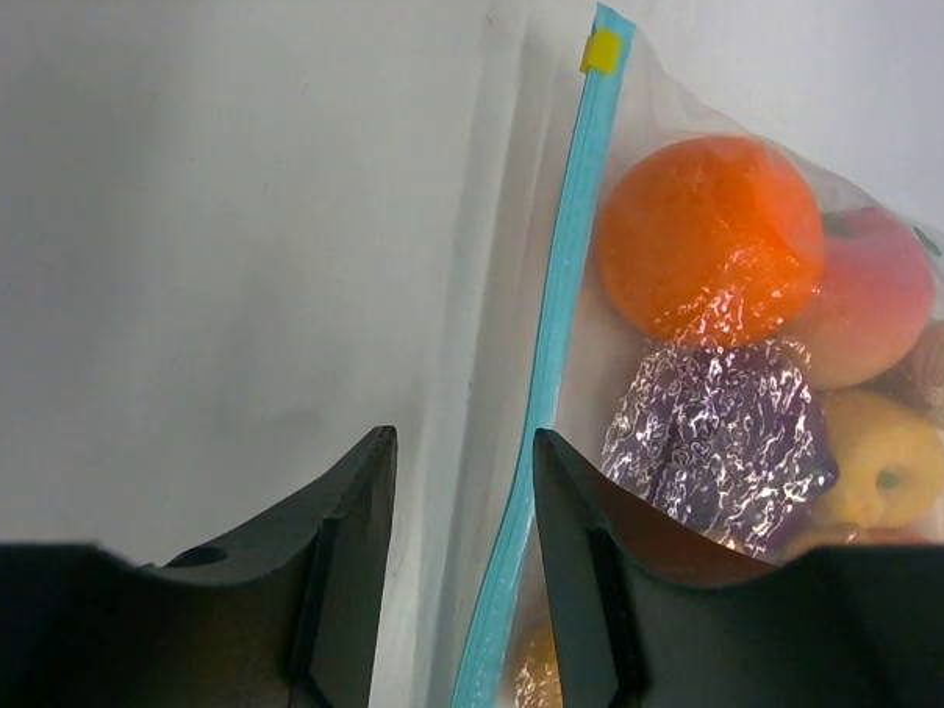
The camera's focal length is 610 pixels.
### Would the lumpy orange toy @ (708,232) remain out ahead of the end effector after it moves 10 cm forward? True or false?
False.

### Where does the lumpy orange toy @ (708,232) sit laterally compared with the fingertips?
Close to 8.2 cm to the right.

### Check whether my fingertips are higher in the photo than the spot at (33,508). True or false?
True.

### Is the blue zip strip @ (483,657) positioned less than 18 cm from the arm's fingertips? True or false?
True.

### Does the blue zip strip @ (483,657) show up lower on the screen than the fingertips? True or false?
True.

